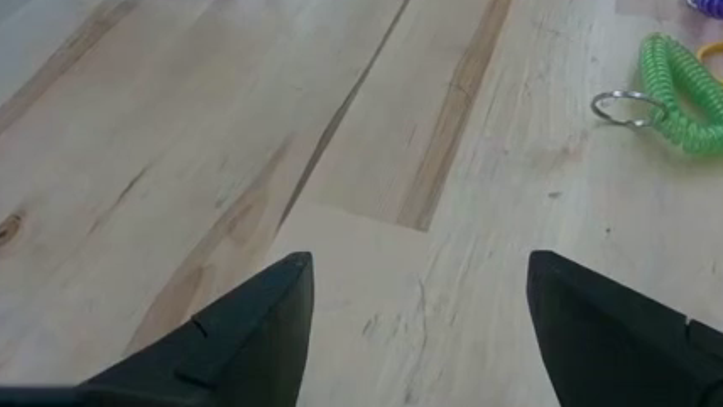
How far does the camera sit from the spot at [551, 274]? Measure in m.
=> 0.095 m.
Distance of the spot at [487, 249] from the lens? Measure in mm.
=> 160 mm.
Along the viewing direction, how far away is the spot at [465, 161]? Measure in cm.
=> 18.1 cm.
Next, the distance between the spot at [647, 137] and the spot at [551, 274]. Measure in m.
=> 0.114 m.
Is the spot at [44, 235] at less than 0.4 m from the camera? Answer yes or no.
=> Yes.
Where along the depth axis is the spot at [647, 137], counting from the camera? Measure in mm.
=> 182 mm.
